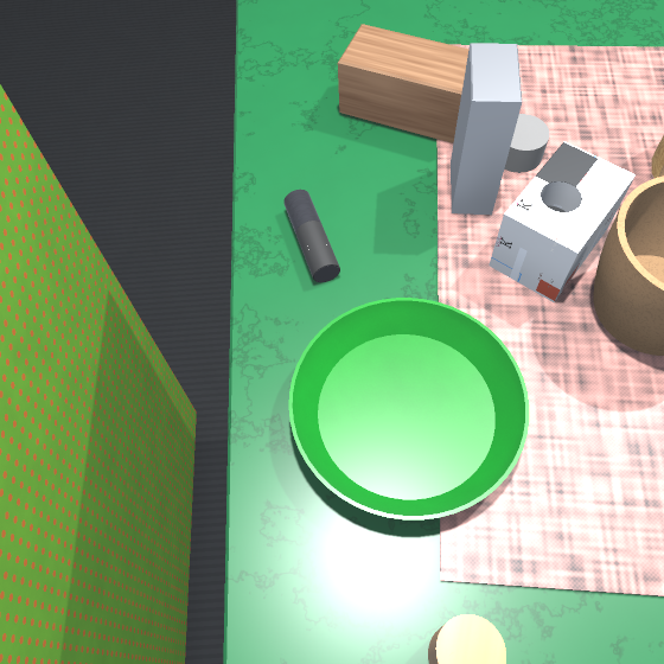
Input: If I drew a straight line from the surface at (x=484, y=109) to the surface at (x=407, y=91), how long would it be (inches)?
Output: around 4 inches
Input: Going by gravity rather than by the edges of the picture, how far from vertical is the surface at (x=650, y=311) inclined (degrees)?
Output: around 3 deg
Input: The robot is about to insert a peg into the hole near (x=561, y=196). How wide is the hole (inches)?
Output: around 1 inch
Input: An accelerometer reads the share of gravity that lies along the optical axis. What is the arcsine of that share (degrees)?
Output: around 61 deg
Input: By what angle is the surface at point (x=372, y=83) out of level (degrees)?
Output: around 90 deg
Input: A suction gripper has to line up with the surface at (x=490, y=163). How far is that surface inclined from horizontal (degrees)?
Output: around 90 deg
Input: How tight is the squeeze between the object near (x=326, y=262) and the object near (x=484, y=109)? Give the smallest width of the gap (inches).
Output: around 3 inches
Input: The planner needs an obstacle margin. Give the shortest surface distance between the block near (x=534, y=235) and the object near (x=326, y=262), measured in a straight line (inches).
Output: around 4 inches
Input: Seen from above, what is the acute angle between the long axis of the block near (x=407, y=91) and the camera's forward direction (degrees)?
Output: around 62 deg
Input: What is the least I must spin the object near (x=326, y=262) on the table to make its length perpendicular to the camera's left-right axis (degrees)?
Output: around 14 deg
